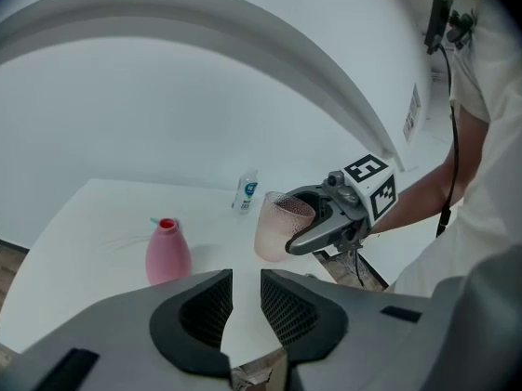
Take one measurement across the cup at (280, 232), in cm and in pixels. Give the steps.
True size: about 10.8 cm
Edges: (271, 261), (293, 196)
Size in pixels = sqrt((293 - 271)^2 + (261 - 196)^2) = 69 px
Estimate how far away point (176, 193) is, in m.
0.52
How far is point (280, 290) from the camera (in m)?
0.08
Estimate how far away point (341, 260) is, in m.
1.76
